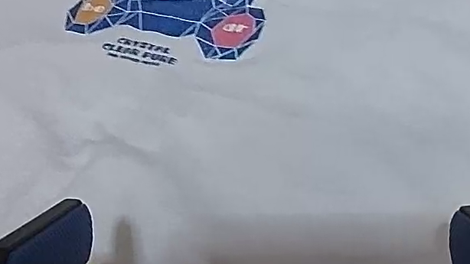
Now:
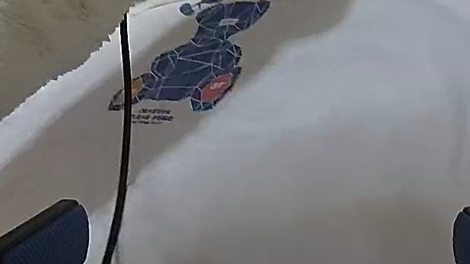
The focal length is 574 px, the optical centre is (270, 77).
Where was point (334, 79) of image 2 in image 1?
[409, 56]
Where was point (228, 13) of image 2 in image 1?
out of view
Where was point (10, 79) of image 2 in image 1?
moved
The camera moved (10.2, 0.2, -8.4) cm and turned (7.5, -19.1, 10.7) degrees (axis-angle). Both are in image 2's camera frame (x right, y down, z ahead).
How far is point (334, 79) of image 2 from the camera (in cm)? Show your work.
Same point in image 1: (409, 56)
Lens distortion: small
Without the rotation = (409, 56) rotated by (-7.5, 19.1, -10.7) degrees = (638, 85)
Parallax in x = 638 − 334 = 304 px
Pixels from centre = 638 − 270 = 368 px
Depth = (focal length × move right − pixels from centre × move ahead) / parallax = (574 × 10.2 − 368 × (-8.4)) / 304 = (5854.8 − (-3091.2)) / 304 = 8946 / 304 = 29.4 cm
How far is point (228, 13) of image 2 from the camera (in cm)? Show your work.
Same point in image 1: out of view, so can't triangulate
Estimated depth ≈ 42.1 cm
